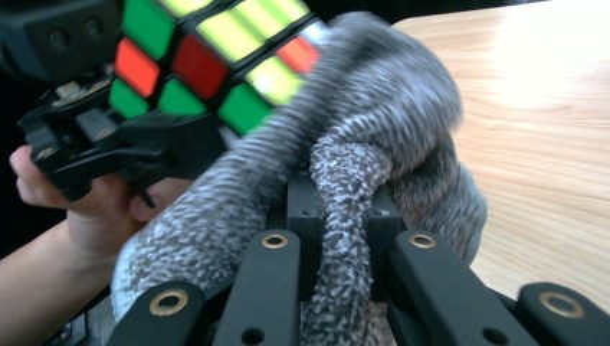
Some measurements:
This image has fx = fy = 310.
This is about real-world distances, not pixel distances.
how far pixel column 298, row 244 from pixel column 518, row 227
208 mm
how far pixel column 161, row 94 from pixel column 508, row 143
281 mm
how far pixel column 17, row 61 from pixel column 125, row 43
78 mm
Camera distance of pixel column 125, row 43?
99 mm
